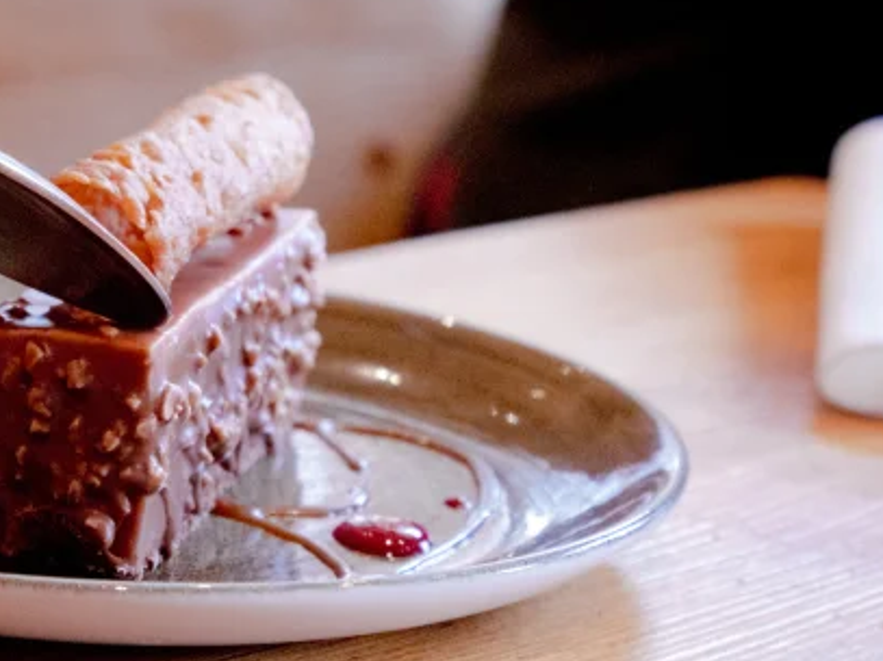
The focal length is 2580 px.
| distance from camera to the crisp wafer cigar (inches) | 21.4 |
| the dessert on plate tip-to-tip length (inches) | 4.3 |
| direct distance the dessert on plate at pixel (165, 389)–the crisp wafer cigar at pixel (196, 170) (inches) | 2.5 |
